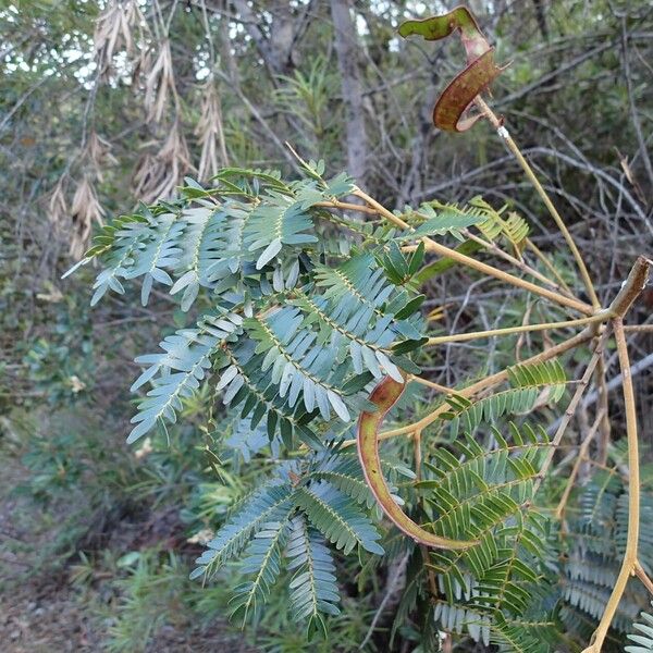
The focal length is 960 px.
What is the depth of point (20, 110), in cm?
146.9
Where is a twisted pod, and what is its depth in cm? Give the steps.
Pixel: (374, 472)
Opposite edges: (370, 396), (418, 542)
Apparent span = sqrt((418 - 370)**2 + (542 - 396)**2) = 154 px
Actual span ~ 9.9 cm
Depth = focal length * actual span / apparent span = 960 * 9.9 / 154 = 61.7 cm
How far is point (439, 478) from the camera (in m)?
0.72
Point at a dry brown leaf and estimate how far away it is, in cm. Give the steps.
Pixel: (210, 134)
Opposite edges: (210, 79), (210, 176)
Apparent span = 176 - 79 = 97 px
Actual span ~ 12.2 cm
Depth = focal length * actual span / apparent span = 960 * 12.2 / 97 = 120.7 cm
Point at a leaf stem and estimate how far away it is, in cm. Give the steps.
Pixel: (632, 494)
Opposite edges: (596, 651), (619, 318)
Apparent span = sqrt((619 - 596)**2 + (651 - 318)**2) = 334 px
Actual span ~ 22.3 cm
Depth = focal length * actual span / apparent span = 960 * 22.3 / 334 = 64.1 cm
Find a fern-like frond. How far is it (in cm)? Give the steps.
Pixel: (489, 519)
Opposite edges: (487, 613), (493, 430)
Apparent span = sqrt((493 - 487)**2 + (613 - 430)**2) = 183 px
Actual span ~ 12.9 cm
Depth = focal length * actual span / apparent span = 960 * 12.9 / 183 = 67.7 cm
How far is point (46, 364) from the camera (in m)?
1.65
